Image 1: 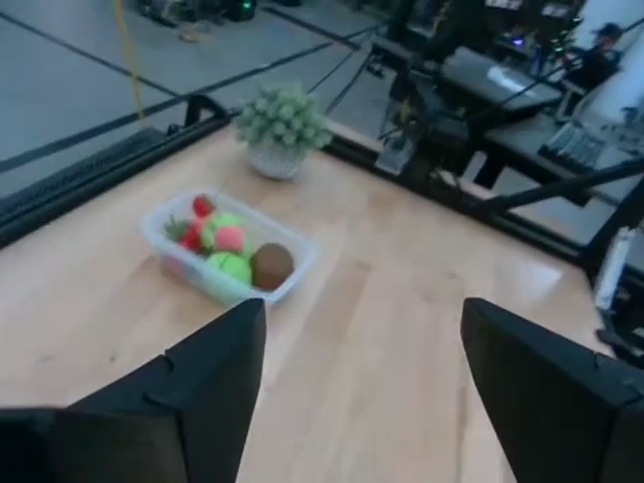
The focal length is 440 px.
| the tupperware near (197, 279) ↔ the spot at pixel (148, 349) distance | 0.09 m |
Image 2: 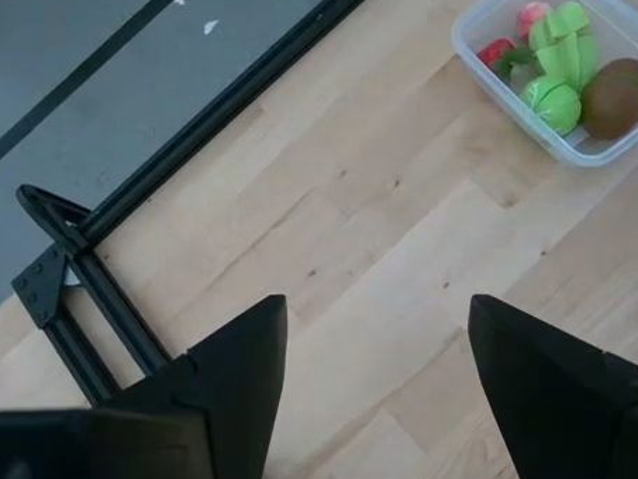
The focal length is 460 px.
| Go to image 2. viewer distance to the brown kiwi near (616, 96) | 0.34 m |
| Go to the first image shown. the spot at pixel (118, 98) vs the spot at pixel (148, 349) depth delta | 2.15 m |
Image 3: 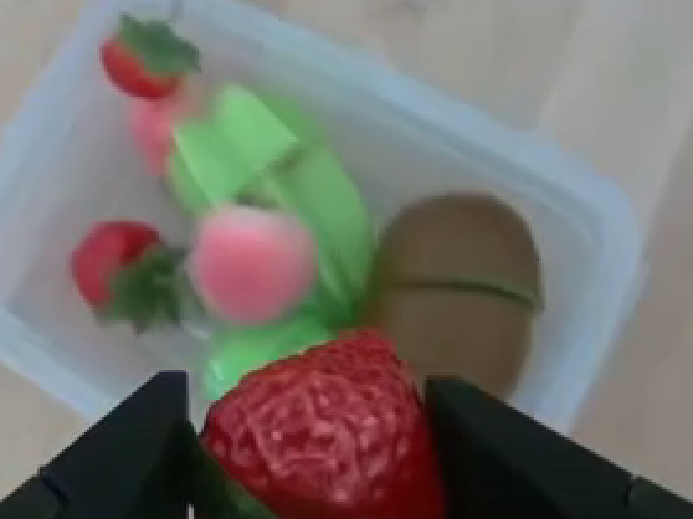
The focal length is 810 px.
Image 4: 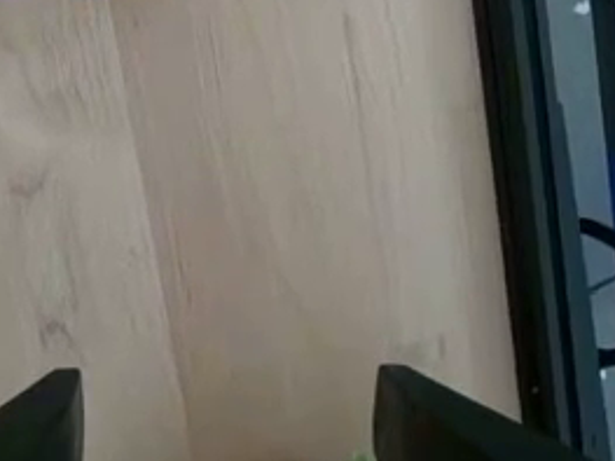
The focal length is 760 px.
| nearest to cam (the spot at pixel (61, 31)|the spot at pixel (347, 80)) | The spot at pixel (61, 31) |
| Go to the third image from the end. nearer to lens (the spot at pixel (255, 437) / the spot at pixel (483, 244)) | The spot at pixel (255, 437) |
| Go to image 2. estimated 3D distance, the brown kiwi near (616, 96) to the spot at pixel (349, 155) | 0.22 m |
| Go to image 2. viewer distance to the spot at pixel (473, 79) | 0.42 m |
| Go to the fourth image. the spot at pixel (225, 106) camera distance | 0.28 m |
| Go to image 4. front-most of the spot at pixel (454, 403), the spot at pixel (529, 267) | The spot at pixel (454, 403) |
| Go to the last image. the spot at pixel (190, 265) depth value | 0.27 m |
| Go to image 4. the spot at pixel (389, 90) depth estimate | 0.32 m |
